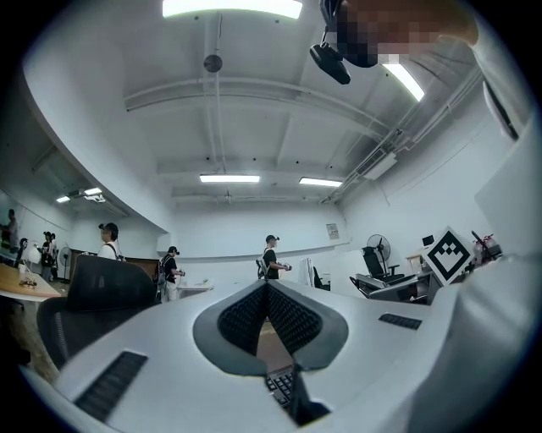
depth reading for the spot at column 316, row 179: 2.9 m
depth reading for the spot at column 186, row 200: 3.6 m
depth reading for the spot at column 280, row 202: 4.4 m
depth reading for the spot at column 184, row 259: 3.2 m
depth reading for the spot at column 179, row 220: 3.5 m
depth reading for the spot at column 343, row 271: 0.4 m
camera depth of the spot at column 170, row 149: 2.2 m
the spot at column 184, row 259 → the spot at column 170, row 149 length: 2.9 m
